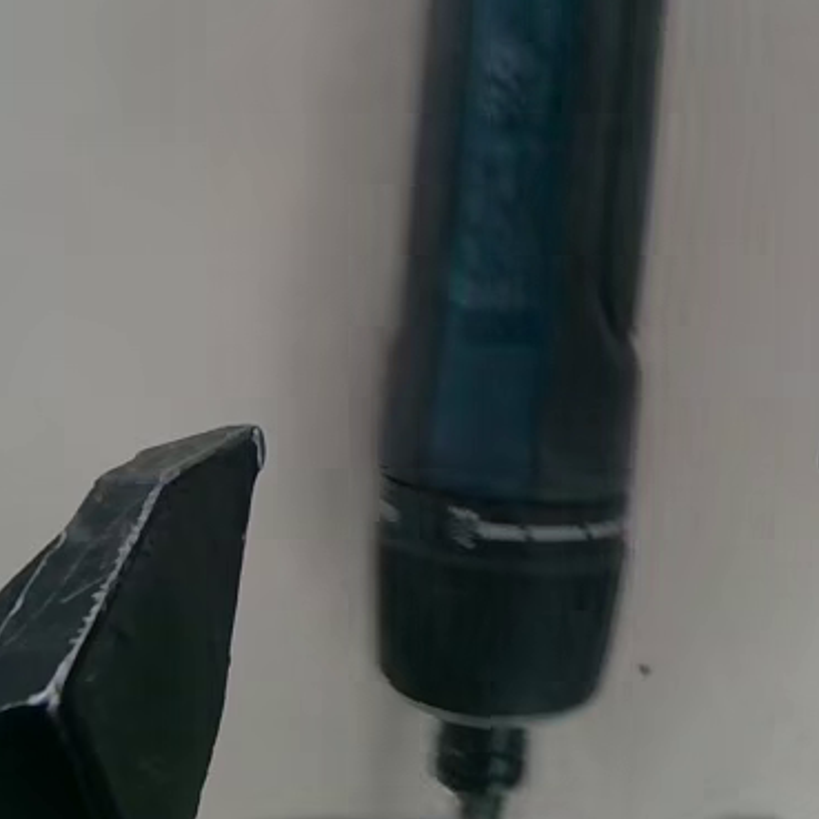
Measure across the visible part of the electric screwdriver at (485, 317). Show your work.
Real span ≈ 3.3 cm
Opposite edges: (402, 310), (632, 330)
Span in pixels = √((632 - 402)² + (330 - 310)²) = 231 px
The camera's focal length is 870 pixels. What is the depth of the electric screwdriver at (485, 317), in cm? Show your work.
Distance from the camera = focal length × real span / span in pixels = 870 × 3.3 / 231 = 12.4 cm
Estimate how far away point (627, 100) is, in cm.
12.1
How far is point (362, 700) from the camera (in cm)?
13.5
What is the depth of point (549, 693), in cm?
12.4
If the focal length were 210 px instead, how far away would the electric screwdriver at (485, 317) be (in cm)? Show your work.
Distance from the camera = focal length × real span / span in pixels = 210 × 3.3 / 231 = 3.0 cm
